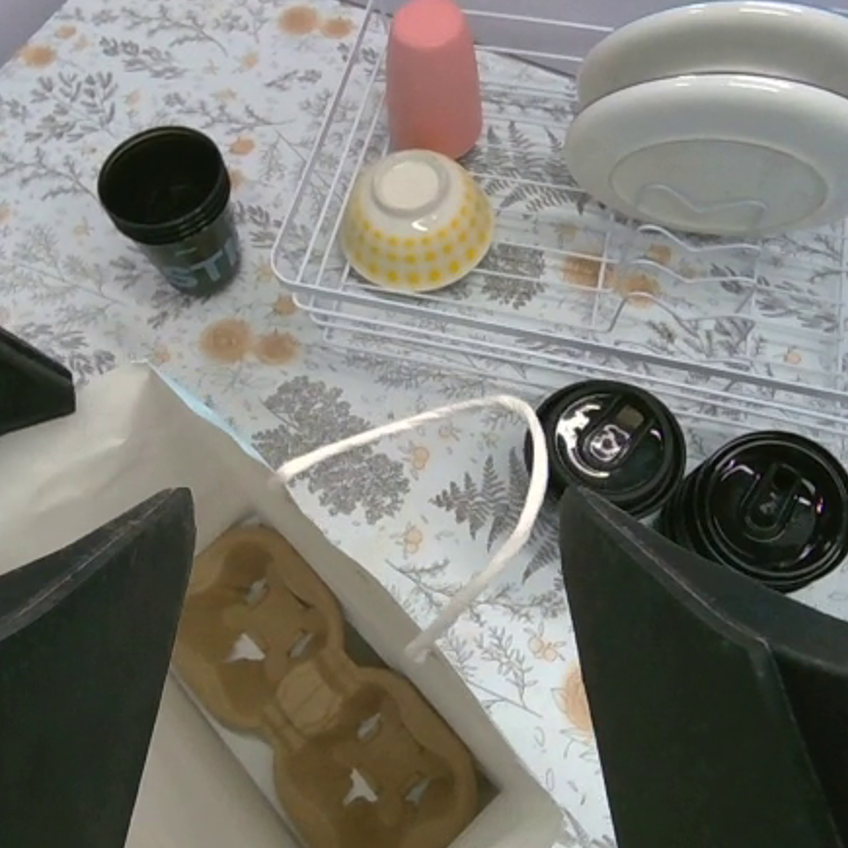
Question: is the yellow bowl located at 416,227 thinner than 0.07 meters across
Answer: no

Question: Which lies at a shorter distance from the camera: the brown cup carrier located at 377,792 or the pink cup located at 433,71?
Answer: the brown cup carrier

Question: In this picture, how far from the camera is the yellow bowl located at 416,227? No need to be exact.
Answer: 0.55 meters

